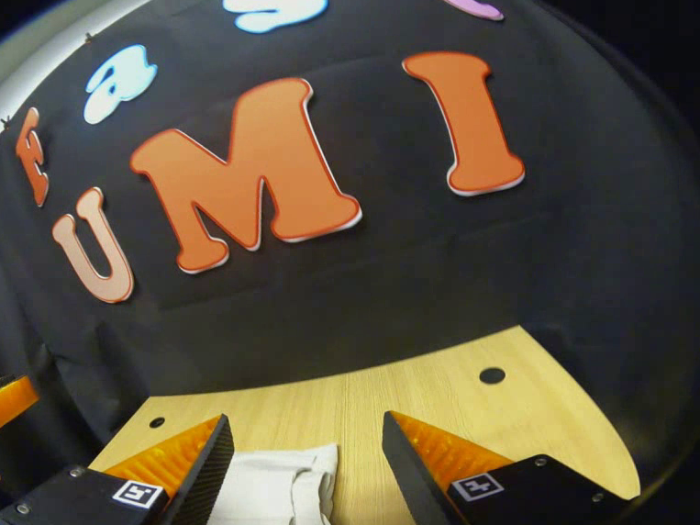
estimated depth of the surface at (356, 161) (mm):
444
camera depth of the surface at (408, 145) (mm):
441
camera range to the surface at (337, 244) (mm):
496
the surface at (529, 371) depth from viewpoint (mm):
464
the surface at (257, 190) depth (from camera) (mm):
445
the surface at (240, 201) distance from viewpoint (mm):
450
